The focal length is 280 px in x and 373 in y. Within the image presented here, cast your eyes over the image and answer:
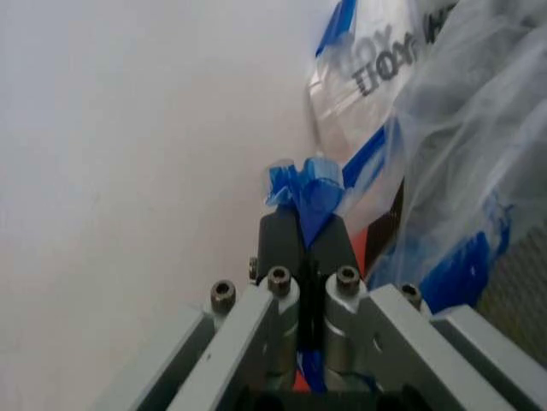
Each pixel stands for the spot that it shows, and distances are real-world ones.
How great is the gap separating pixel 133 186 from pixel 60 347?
8.06 inches

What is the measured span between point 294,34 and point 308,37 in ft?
0.072

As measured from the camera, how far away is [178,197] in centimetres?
39.3

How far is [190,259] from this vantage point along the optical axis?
1.356 ft

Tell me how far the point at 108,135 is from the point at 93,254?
125mm

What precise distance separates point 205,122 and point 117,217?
15.5 cm

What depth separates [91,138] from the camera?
0.351m

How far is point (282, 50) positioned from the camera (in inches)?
15.40

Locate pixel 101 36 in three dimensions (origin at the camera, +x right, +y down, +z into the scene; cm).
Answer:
(-20.8, -15.7, 33.4)

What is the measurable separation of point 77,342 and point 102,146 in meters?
0.215

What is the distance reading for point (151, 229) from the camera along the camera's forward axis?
39.2cm

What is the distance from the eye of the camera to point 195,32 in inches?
14.13

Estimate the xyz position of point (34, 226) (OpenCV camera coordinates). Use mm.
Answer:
(-307, 17, 355)

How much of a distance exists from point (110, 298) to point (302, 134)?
1.086ft

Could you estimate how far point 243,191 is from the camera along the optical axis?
1.360 ft

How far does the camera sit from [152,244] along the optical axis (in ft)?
1.297

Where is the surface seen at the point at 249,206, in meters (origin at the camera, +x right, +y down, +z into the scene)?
(-0.035, -0.002, 0.421)

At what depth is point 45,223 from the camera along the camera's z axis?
35.7cm
